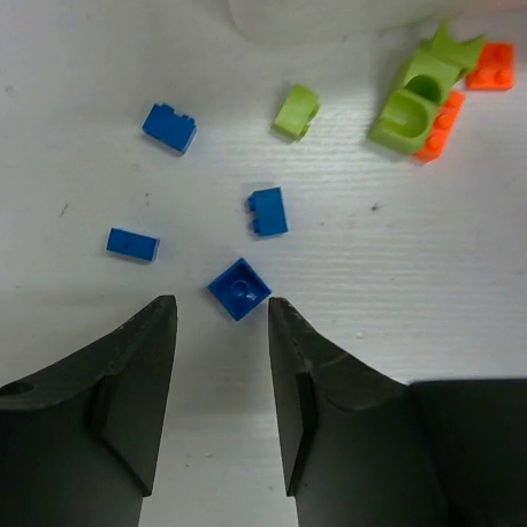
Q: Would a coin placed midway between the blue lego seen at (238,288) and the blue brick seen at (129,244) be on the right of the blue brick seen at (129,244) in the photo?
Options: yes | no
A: yes
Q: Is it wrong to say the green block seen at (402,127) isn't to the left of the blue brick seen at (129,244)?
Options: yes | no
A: no
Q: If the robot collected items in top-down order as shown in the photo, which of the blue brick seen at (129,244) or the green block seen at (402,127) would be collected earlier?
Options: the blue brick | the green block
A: the green block
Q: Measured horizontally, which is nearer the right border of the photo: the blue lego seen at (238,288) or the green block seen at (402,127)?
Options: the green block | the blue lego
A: the green block
